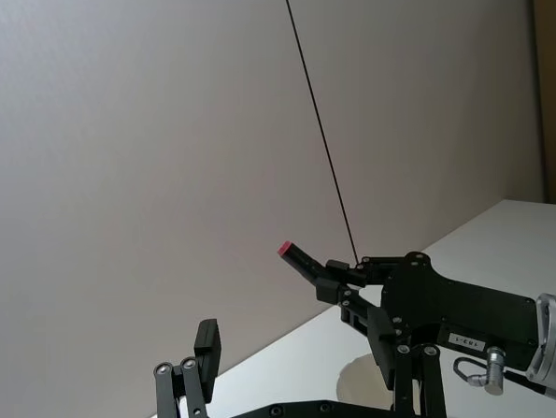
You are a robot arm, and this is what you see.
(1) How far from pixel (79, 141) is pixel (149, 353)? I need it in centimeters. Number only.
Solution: 29.9
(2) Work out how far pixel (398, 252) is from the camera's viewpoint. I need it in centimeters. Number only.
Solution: 71.4
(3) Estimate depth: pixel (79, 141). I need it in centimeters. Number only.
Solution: 44.6
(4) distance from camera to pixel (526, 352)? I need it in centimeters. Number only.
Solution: 22.2
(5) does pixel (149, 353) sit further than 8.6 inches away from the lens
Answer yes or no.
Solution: Yes
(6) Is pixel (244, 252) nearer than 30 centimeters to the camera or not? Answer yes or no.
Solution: No
